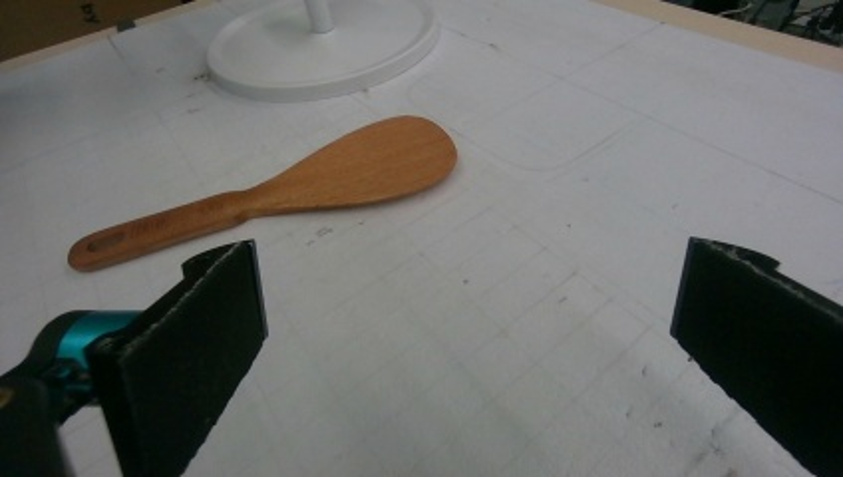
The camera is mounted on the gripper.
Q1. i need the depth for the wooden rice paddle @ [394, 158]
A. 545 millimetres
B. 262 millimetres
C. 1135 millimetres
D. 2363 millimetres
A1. B.

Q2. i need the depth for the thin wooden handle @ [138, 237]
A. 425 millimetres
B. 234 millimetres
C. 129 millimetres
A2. B.

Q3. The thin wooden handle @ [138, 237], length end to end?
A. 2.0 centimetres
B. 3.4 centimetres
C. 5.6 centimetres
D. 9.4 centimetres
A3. D.

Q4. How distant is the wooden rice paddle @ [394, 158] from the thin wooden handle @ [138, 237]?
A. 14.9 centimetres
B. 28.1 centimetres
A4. A.

